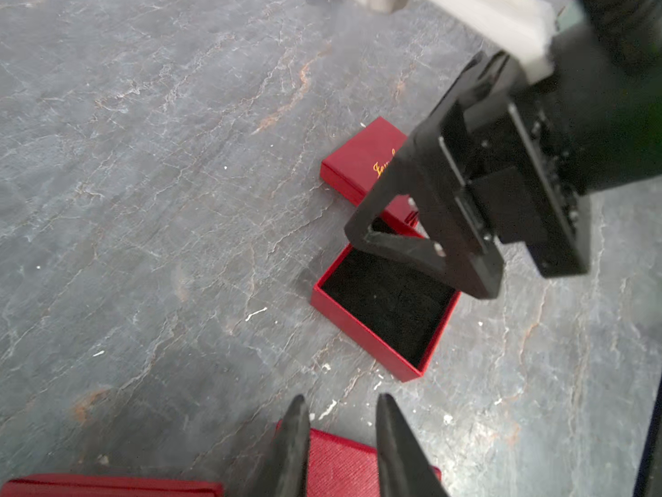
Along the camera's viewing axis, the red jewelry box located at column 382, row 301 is 0.223m out.
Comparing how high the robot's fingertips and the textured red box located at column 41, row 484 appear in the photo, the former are higher.
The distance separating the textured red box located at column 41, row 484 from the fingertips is 0.138m.
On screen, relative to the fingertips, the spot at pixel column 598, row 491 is lower.
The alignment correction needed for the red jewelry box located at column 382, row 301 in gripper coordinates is 0.030m right and 0.054m down.
